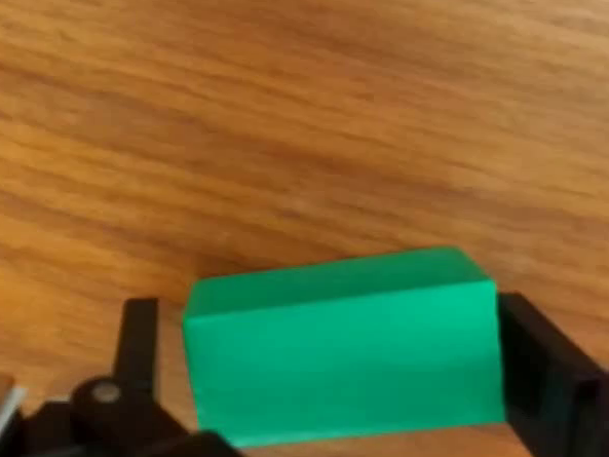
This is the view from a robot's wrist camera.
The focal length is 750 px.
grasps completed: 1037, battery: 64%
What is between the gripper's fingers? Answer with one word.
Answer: Block
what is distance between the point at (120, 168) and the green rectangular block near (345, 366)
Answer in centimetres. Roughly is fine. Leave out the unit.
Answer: 8
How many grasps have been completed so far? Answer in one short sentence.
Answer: 1037 grasps have been completed.
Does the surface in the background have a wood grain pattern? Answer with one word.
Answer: Yes
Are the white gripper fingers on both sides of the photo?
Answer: There are gripper fingers on both sides, but they are black, not white.
